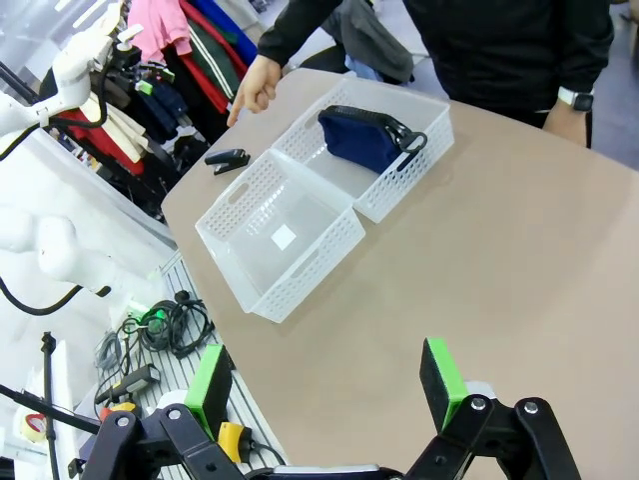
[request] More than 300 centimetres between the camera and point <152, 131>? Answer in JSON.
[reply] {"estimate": false}
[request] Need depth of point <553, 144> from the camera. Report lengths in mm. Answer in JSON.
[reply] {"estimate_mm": 449}
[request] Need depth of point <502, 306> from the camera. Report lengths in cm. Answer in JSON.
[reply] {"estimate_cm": 38.4}
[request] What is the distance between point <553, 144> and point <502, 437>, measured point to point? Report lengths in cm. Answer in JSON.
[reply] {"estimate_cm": 51.4}
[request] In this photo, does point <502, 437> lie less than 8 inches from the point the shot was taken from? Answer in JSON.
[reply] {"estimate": true}
